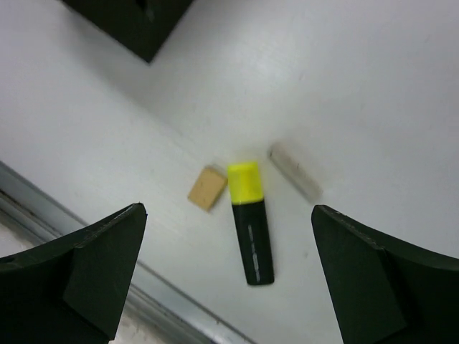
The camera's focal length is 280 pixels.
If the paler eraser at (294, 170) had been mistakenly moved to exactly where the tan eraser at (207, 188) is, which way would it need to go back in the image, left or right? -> right
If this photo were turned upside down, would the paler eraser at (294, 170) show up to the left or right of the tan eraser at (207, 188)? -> left
